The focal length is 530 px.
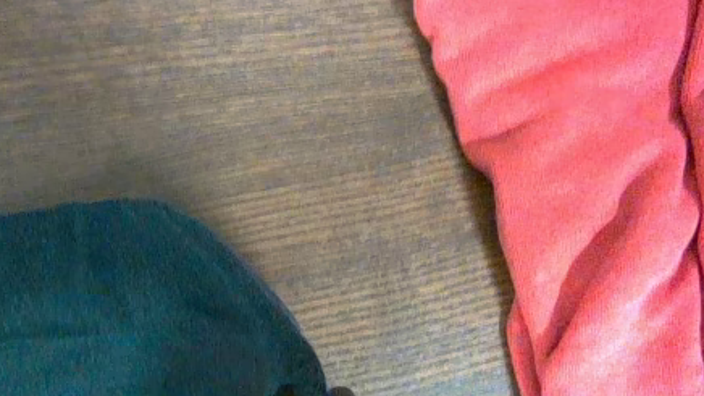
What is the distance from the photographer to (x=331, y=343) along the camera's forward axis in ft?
0.512

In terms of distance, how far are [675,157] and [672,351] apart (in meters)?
0.056

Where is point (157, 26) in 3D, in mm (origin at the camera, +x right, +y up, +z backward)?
(-61, 54, -162)

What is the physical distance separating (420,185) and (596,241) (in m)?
0.053

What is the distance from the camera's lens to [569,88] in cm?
16.2

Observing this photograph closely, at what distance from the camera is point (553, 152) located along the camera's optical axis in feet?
0.523

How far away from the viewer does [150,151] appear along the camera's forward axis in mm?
157

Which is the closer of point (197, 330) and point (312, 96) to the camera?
point (197, 330)

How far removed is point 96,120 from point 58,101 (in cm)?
1.3

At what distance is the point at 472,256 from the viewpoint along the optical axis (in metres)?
0.166

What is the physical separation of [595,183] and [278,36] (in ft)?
0.347

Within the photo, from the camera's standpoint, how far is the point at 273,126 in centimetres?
16.3

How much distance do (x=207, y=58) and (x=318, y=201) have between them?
57 mm

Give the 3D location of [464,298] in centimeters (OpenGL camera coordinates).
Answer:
(3.4, -3.1, -16.3)

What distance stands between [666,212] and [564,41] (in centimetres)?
5.8

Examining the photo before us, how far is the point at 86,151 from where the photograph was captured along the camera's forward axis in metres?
0.154

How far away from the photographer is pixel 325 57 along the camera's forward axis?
169 mm

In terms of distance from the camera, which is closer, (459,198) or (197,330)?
(197,330)

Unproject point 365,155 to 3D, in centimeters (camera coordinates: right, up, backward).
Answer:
(0.4, 1.3, -16.6)

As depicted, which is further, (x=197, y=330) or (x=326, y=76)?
(x=326, y=76)

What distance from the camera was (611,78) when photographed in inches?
6.39
